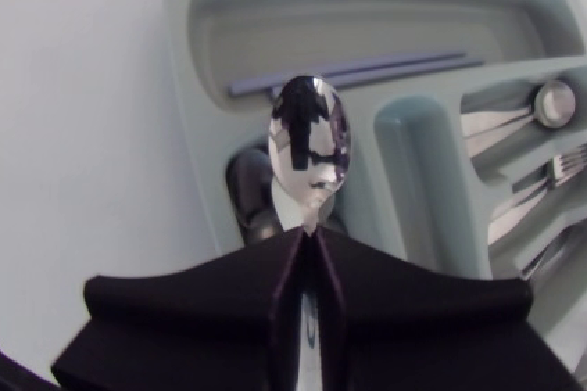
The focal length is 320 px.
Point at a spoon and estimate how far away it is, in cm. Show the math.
Pixel: (308, 132)
Endpoints: (269, 155), (349, 155)
Span in pixels = 349 - 269 = 80 px
Physical span: about 2.4 cm
Depth = focal length * physical span / span in pixels = 320 * 2.4 / 80 = 9.6 cm
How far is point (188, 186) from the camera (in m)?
0.145
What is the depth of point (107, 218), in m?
0.130
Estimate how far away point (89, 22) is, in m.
0.136
